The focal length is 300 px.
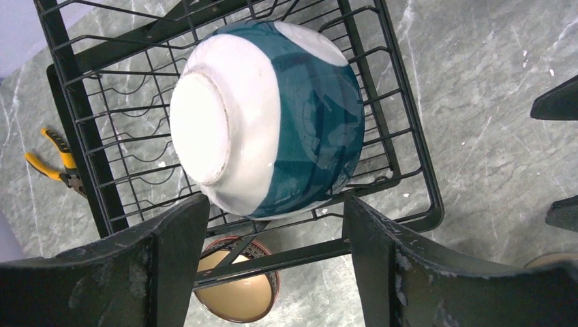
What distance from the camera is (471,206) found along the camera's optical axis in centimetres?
38.2

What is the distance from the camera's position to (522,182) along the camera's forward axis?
0.369 meters

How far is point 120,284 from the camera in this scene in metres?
0.070

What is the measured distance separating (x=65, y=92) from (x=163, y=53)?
0.925 feet

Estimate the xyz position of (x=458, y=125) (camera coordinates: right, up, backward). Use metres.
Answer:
(0.220, 0.051, -0.378)

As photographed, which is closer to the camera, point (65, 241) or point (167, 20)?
point (167, 20)

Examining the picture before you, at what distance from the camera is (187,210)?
0.381 feet

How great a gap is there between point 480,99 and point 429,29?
0.110 metres

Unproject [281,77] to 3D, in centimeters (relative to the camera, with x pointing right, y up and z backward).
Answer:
(-0.3, 3.9, -12.9)

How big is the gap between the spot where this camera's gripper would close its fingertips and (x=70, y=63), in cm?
17.5

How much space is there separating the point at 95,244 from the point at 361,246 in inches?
3.48

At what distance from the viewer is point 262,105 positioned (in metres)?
0.128

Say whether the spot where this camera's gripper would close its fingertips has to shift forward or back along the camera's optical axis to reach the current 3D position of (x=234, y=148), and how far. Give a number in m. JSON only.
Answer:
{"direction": "back", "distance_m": 0.019}

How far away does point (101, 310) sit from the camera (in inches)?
2.51

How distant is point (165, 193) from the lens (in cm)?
46.1

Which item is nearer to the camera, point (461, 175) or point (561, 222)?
point (561, 222)

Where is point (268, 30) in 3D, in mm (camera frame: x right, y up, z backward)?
(-10, 65, -143)

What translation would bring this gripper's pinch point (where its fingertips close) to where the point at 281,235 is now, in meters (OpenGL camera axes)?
(-0.003, -0.085, -0.283)

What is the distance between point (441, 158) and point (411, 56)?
13.9cm

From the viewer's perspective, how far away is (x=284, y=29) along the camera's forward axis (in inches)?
5.75

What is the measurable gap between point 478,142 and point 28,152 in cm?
69.8

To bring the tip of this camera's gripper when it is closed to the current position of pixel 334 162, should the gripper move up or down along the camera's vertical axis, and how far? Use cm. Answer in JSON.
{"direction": "up", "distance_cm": 1.9}

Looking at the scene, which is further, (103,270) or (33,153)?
(33,153)

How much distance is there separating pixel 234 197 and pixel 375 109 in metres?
0.295

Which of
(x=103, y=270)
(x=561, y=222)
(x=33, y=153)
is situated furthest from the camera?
(x=33, y=153)

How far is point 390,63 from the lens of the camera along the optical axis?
38.8 cm

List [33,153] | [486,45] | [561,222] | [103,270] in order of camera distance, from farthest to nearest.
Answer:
[33,153]
[486,45]
[561,222]
[103,270]
